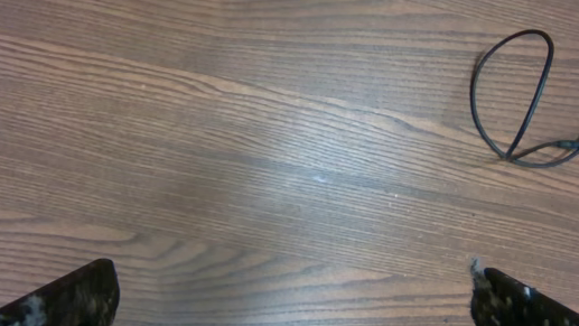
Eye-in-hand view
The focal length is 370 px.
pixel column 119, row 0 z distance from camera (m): 0.356
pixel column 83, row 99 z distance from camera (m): 0.350
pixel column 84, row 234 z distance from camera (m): 0.346
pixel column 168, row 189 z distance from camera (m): 0.353
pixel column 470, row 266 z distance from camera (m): 0.372
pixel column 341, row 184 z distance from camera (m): 0.365
